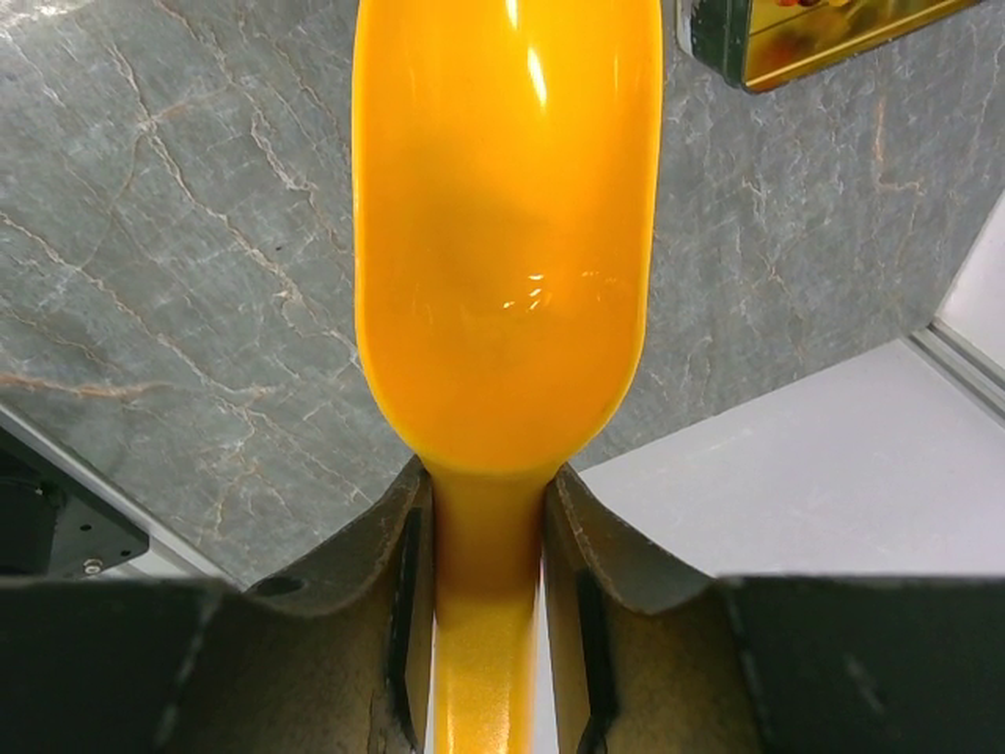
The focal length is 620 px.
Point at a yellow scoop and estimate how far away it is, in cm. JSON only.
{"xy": [507, 113], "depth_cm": 10.4}
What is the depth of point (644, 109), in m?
0.11
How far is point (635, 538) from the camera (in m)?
0.09
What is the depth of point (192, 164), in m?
0.27
